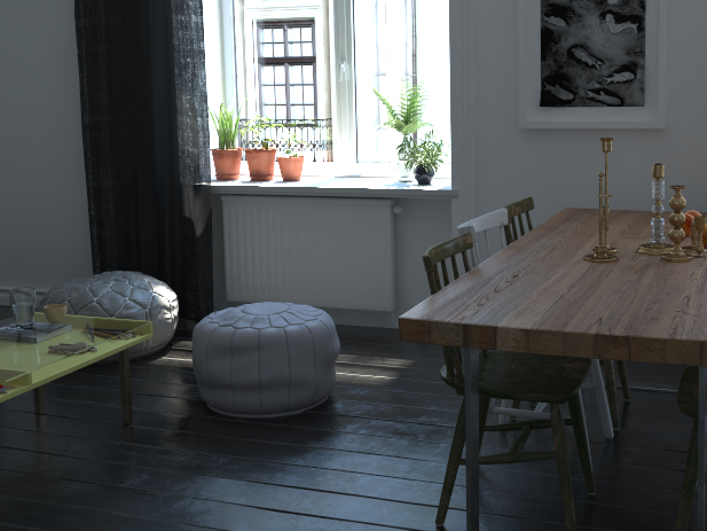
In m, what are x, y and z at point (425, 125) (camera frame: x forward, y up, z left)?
(5.38, 0.75, -0.39)

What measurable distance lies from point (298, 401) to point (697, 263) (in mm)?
1669

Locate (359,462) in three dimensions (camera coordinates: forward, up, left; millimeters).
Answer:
(3578, -686, -22)

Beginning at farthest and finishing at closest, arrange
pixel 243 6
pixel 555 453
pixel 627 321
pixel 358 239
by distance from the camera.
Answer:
1. pixel 243 6
2. pixel 358 239
3. pixel 555 453
4. pixel 627 321

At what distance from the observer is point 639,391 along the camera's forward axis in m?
4.24

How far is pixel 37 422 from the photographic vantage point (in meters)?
4.12

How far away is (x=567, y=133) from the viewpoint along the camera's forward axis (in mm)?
4752

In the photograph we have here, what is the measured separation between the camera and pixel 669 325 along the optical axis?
2.48 metres

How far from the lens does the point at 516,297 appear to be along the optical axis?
111 inches

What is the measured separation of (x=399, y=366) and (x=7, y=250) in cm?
280

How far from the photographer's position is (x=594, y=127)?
15.3 feet

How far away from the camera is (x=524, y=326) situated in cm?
251

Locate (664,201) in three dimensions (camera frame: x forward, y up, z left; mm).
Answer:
(4637, 299, -1449)

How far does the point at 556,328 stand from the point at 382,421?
162 cm

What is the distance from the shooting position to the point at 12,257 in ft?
20.4

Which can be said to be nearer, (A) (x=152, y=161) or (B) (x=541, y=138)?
(B) (x=541, y=138)

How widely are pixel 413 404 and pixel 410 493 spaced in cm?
89

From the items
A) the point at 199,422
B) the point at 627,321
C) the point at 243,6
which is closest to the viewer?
the point at 627,321

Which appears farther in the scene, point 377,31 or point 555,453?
point 377,31

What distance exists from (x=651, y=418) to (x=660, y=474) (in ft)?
1.85

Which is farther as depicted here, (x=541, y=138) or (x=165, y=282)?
(x=165, y=282)

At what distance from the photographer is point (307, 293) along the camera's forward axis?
18.0ft

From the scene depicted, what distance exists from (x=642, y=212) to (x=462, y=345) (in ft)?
7.10
